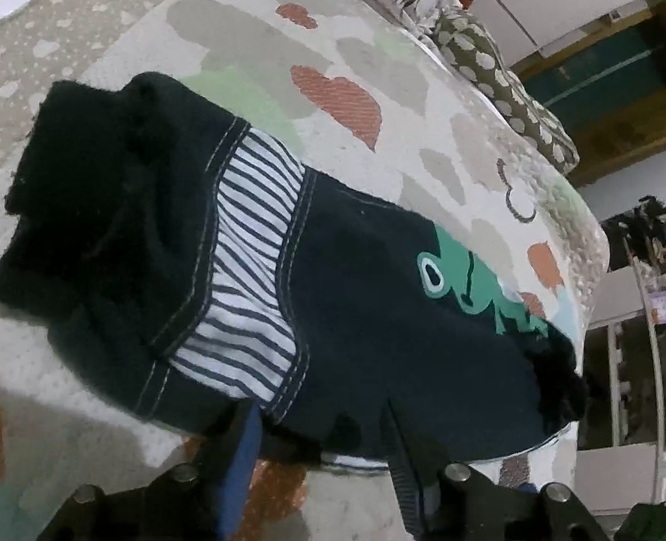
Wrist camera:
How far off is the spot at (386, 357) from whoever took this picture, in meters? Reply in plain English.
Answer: The spot at (386, 357) appears at a camera distance of 0.177 m.
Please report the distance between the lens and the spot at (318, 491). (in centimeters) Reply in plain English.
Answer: From the lens, the spot at (318, 491) is about 13.8 cm away.
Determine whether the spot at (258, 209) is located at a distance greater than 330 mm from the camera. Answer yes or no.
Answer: No.
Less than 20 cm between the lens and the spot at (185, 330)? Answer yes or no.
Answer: Yes.
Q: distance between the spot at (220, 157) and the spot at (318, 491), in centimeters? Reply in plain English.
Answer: In the real scene, the spot at (220, 157) and the spot at (318, 491) are separated by 15.2 cm, point to point.
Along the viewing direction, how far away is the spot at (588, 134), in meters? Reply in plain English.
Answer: The distance between the lens and the spot at (588, 134) is 2.247 m.
